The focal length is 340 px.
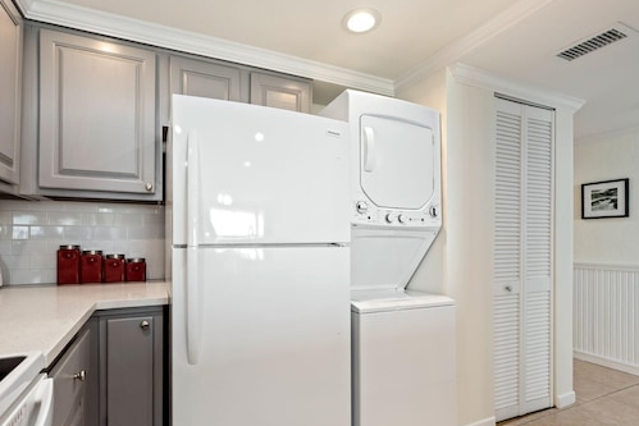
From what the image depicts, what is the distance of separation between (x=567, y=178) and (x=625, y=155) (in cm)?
146

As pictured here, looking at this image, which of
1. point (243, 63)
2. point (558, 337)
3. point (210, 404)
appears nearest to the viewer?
point (210, 404)

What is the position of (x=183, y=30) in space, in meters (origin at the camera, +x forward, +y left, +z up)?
(1.86, 0.73, 0.97)

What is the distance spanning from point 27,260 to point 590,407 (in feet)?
12.6

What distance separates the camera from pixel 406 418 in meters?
1.69

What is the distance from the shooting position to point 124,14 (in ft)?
5.65

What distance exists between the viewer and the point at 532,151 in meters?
2.51

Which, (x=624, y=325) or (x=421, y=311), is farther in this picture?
(x=624, y=325)

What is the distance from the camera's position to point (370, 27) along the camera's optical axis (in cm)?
188

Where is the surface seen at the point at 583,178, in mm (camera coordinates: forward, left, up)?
(3860, -2762, 343)

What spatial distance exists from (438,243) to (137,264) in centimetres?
179

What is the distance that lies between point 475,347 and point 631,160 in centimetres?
271

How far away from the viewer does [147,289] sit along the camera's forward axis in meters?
1.65

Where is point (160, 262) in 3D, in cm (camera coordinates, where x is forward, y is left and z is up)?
(207, 100, -32)

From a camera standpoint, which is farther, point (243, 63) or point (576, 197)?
point (576, 197)

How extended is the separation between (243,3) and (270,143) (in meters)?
0.73

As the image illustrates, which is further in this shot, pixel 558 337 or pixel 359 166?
pixel 558 337

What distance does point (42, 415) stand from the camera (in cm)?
67

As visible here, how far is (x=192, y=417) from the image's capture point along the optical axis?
48.6 inches

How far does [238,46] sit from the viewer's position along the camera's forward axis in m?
2.00

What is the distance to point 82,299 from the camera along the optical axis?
135 centimetres

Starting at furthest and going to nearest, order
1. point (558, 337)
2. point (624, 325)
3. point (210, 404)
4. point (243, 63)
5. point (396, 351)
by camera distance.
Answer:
point (624, 325)
point (558, 337)
point (243, 63)
point (396, 351)
point (210, 404)

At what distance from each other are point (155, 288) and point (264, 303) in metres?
0.70
